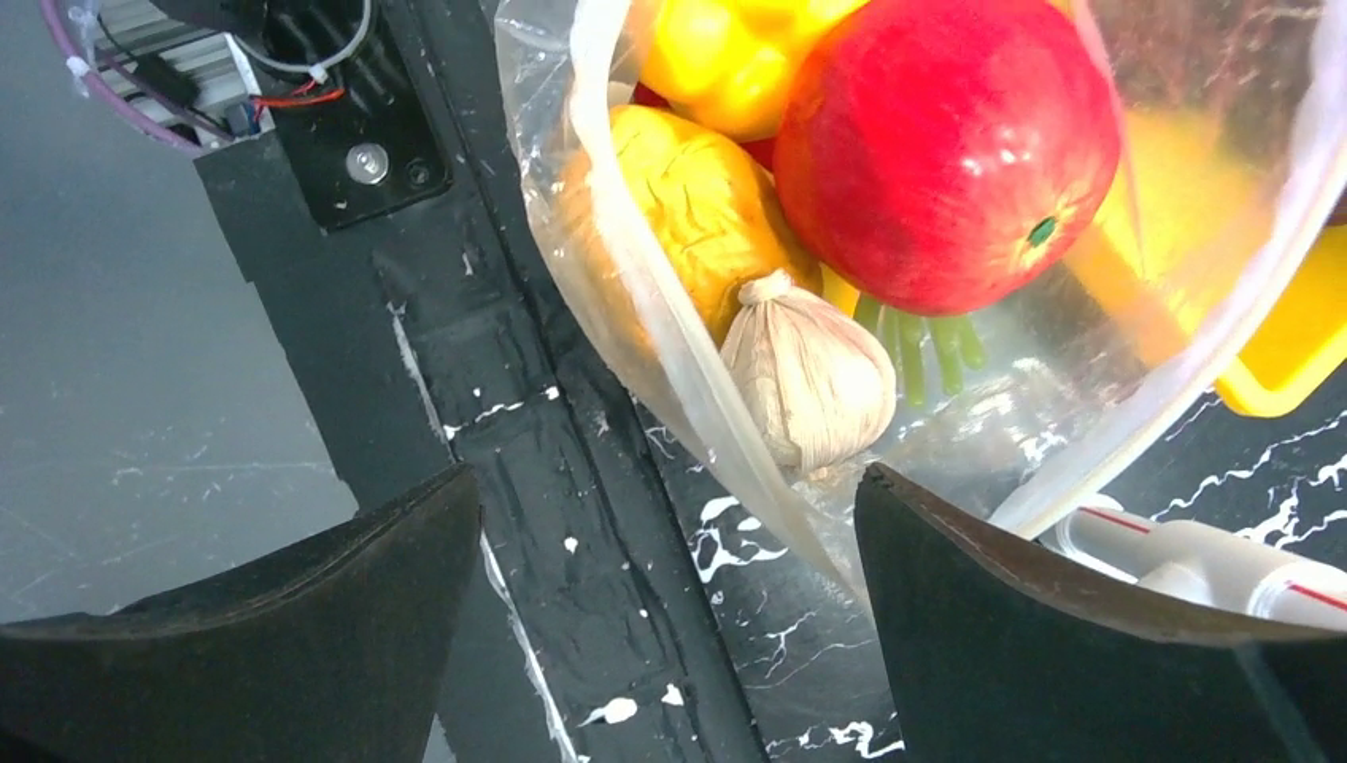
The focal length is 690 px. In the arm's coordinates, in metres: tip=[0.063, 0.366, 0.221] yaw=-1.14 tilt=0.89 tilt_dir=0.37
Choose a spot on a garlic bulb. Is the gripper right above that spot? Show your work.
Garlic bulb: at (810, 366)
Spot straight below the gripper: (638, 433)
Gap right in the image ≈ 0.035 m
Gap up in the image ≈ 0.024 m
Image right, in the arm's axes = (cos(yaw), sin(yaw)) = (cos(-1.14), sin(-1.14)) = (0.418, -0.909)
Image up, in the arm's axes = (-sin(yaw), cos(yaw)) = (0.909, 0.418)
Move = gap right · image right + gap up · image up = 0.035 · (0.418, -0.909) + 0.024 · (0.909, 0.418) = (0.036, -0.022) m
Target = tip + move = (0.063, 0.366) + (0.036, -0.022) = (0.099, 0.344) m
Distance to move = √(0.036² + (-0.022)²) = 0.042 m
Lined up (within 0.02 m)? 0.042 ≥ 0.02, so no
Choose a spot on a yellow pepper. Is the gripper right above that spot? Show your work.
Yellow pepper: at (731, 46)
Spot straight below the gripper: (638, 433)
Gap right in the image ≈ 0.021 m
Gap up in the image ≈ 0.110 m
Image right, in the arm's axes = (cos(yaw), sin(yaw)) = (cos(-1.14), sin(-1.14)) = (0.418, -0.909)
Image up, in the arm's axes = (-sin(yaw), cos(yaw)) = (0.909, 0.418)
Move = gap right · image right + gap up · image up = 0.021 · (0.418, -0.909) + 0.110 · (0.909, 0.418) = (0.109, 0.027) m
Target = tip + move = (0.063, 0.366) + (0.109, 0.027) = (0.172, 0.393) m
Distance to move = √(0.109² + 0.027²) = 0.112 m
Lined up (within 0.02 m)? 0.112 ≥ 0.02, so no
